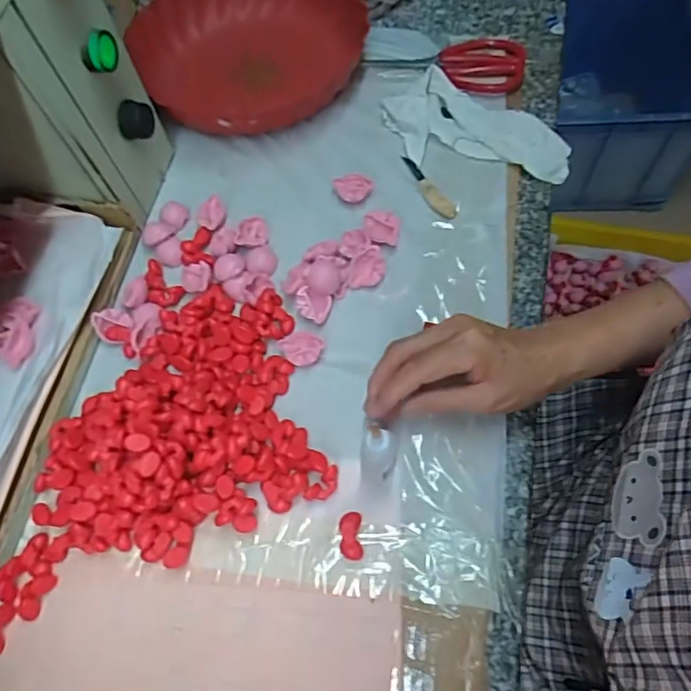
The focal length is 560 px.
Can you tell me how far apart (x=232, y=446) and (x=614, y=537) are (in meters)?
0.247

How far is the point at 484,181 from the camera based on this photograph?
1.716ft

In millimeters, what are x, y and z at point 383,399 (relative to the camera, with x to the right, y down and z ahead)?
(26, 37, 381)

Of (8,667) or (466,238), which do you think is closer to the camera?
(8,667)

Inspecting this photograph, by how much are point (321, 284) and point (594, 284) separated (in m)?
1.025

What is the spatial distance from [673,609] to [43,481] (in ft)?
1.358

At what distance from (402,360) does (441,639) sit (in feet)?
0.607

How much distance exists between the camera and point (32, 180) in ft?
1.566

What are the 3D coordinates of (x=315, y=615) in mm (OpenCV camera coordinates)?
(-20, 182, 371)

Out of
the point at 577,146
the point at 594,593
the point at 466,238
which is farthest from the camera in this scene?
the point at 577,146

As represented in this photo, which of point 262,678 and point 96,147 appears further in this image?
point 96,147

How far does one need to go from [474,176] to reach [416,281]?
0.129 meters

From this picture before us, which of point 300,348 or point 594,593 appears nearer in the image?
point 594,593

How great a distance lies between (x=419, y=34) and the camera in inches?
25.56

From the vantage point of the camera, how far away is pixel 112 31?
1.408 ft

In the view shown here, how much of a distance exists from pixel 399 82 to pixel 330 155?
5.09 inches

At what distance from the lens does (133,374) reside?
1.436ft

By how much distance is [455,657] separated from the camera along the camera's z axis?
35.6 cm

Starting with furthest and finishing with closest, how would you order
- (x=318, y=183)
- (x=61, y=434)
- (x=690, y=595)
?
1. (x=318, y=183)
2. (x=61, y=434)
3. (x=690, y=595)

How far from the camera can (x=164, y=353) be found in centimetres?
45.7

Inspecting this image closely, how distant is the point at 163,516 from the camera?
38.8 centimetres

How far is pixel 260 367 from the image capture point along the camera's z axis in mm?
446

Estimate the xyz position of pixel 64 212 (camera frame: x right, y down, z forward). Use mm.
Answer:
(-245, -116, 485)
